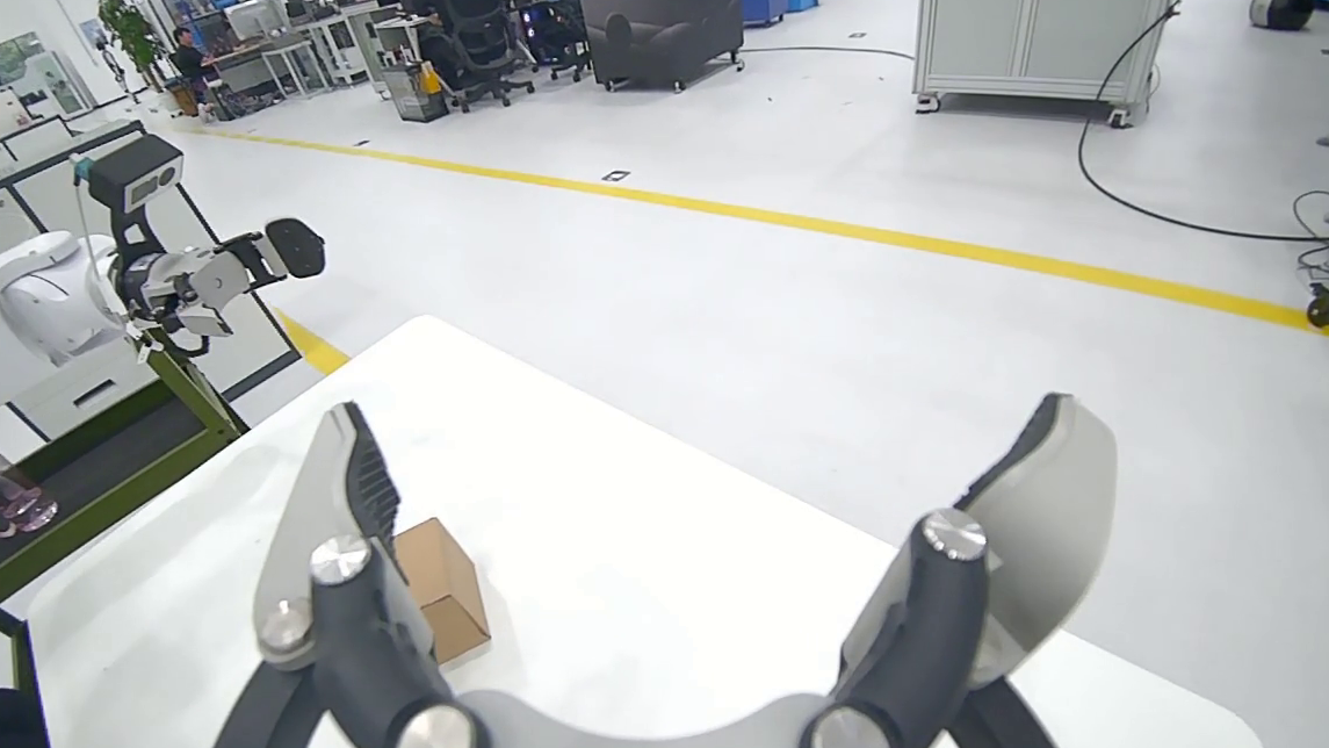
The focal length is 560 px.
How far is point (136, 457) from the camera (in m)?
0.926
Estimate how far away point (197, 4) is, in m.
3.847
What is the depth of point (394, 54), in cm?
338.4
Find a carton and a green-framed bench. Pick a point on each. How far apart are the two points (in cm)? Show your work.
Carton: pixel (447, 584), depth ≈ 41.6 cm
Green-framed bench: pixel (132, 464), depth ≈ 90.8 cm
Difference in the image plane ≈ 76.3 cm
Depth difference = 90.8 − 41.6 = 49.2 cm
Total distance = √(difference in the image plane² + depth difference²) = √(76.3² + 49.2²) = 90.8 cm
